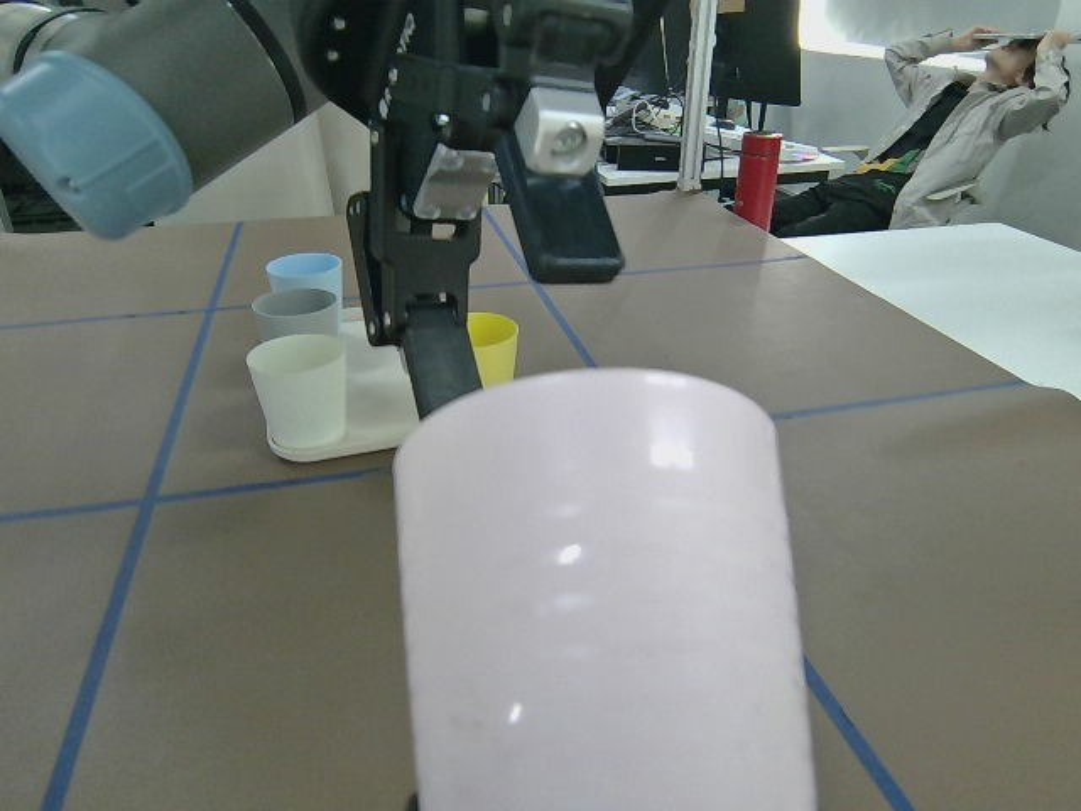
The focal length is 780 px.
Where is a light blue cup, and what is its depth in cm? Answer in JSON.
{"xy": [291, 271], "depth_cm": 82.2}
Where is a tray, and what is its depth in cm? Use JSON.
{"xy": [380, 409], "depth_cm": 71.4}
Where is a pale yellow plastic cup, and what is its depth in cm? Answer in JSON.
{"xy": [494, 333], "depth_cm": 68.6}
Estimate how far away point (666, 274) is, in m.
1.04
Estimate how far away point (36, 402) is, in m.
0.73
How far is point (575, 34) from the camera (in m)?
0.21
